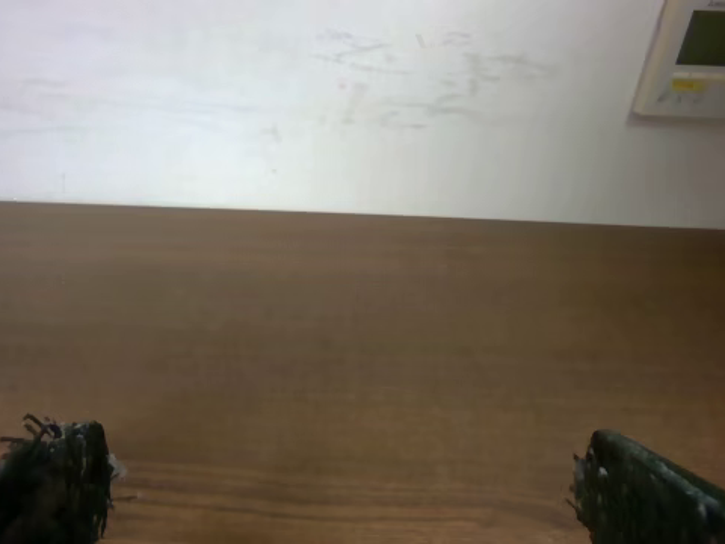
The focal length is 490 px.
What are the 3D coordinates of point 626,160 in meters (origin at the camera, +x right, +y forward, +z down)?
(0.320, 0.601, -0.135)

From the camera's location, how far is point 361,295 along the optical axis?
1.510ft

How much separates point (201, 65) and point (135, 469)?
430 millimetres

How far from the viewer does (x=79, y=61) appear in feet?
1.740

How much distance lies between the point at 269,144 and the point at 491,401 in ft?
1.289

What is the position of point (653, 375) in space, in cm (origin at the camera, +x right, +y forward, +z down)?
(22.6, 38.4, 8.0)

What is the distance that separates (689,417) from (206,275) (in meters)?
0.417

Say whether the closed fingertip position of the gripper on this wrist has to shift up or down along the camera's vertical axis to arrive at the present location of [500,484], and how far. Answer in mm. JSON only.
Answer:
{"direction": "down", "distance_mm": 91}

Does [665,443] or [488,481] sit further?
[665,443]

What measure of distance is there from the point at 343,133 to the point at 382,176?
0.071 meters

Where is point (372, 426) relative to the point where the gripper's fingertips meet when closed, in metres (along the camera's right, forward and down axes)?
(0.009, 0.228, 0.067)

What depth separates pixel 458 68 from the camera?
1.788 feet

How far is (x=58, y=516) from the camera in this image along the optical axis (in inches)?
3.09

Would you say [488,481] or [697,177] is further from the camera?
[697,177]

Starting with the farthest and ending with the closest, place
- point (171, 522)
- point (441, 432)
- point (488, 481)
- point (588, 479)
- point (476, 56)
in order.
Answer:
point (476, 56) → point (441, 432) → point (488, 481) → point (171, 522) → point (588, 479)

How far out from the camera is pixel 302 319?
1.389 ft

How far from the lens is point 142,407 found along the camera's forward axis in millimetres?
325

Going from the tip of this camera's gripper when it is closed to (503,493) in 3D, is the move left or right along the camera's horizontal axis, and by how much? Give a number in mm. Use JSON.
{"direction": "right", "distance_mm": 84}

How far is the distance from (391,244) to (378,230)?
3.5 cm

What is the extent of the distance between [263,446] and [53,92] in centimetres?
49.2

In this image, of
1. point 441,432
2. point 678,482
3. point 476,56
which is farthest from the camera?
point 476,56

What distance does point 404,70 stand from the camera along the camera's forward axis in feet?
1.787

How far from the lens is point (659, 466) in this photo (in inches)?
3.00

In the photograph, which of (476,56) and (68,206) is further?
(68,206)

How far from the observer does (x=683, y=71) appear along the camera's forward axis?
0.540m

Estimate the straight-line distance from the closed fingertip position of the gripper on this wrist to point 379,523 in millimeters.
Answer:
198

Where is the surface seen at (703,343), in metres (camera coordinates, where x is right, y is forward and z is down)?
(0.292, 0.424, 0.061)
